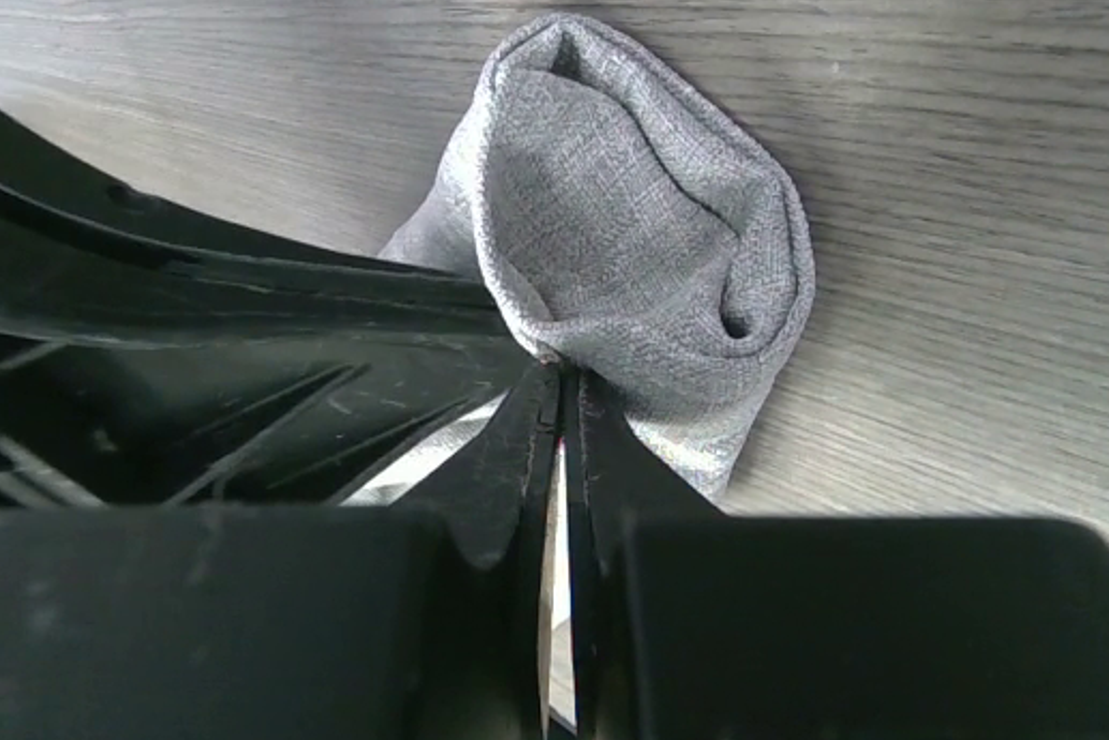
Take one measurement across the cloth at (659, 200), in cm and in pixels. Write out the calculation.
Physical size ≈ 4.8 cm
Opposite edges: (546, 355), (724, 113)
Size in the image = sqrt((724 - 546)^2 + (355 - 113)^2) = 300 px
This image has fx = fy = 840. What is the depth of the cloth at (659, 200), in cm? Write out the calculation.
Distance = focal length * physical size / size in the image = 840 * 4.8 / 300 = 13.4 cm
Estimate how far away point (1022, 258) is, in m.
0.116
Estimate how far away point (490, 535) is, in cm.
7.4
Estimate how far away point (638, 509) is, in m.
0.083
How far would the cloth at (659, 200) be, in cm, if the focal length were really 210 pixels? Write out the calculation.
Distance = focal length * physical size / size in the image = 210 * 4.8 / 300 = 3.4 cm
